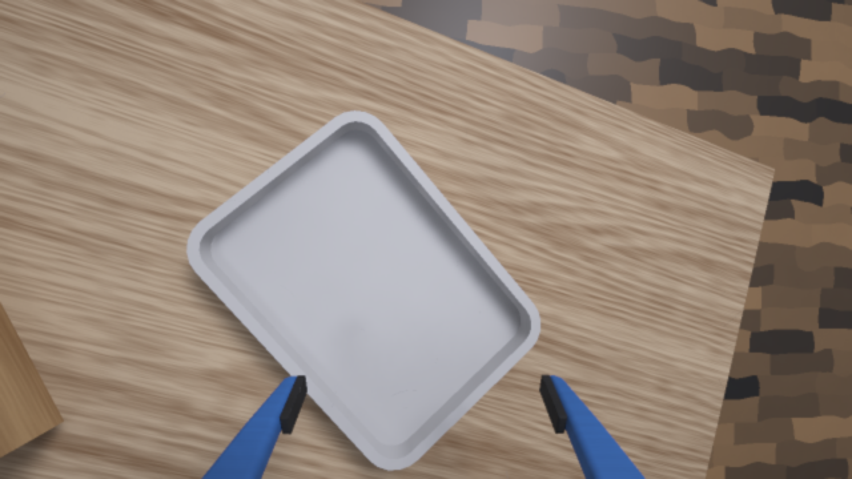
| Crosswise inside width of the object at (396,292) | 83mm |
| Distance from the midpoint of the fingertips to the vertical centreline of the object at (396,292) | 27mm |
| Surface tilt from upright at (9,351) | 0° |
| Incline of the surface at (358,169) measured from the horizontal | 0° |
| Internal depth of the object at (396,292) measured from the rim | 11mm |
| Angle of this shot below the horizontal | 80° |
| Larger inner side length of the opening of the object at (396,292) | 117mm |
